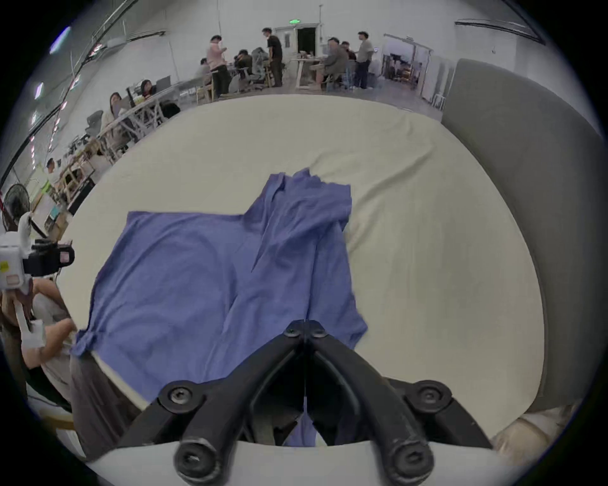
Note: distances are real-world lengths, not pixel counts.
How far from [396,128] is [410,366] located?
2.554 ft

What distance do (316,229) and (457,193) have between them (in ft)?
1.39

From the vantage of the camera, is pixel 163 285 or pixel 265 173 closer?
pixel 163 285

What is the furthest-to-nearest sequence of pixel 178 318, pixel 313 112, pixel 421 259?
pixel 313 112 → pixel 421 259 → pixel 178 318

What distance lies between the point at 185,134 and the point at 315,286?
0.88m

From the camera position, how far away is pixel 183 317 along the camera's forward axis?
0.21m

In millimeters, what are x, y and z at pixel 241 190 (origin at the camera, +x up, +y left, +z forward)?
(110, 132, 355)

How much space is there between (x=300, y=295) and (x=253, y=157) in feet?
1.25

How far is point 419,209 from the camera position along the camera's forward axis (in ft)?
1.05

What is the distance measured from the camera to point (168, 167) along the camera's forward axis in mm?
450

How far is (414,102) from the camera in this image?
3248 mm

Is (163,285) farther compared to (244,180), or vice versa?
(244,180)

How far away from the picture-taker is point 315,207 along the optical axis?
0.900 feet

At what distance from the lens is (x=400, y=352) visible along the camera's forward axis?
0.19m

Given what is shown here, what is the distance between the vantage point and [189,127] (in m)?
0.67

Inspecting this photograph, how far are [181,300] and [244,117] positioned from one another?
0.78 m

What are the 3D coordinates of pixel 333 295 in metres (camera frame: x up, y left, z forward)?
(-0.068, -0.038, 0.227)

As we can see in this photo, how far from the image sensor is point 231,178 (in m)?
0.38

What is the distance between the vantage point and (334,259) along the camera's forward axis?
24.0 cm

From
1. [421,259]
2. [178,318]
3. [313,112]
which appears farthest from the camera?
[313,112]

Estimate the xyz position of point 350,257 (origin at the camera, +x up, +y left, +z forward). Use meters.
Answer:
(-0.021, -0.070, 0.265)

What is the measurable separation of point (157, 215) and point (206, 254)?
8.28 inches

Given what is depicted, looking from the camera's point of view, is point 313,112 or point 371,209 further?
point 313,112
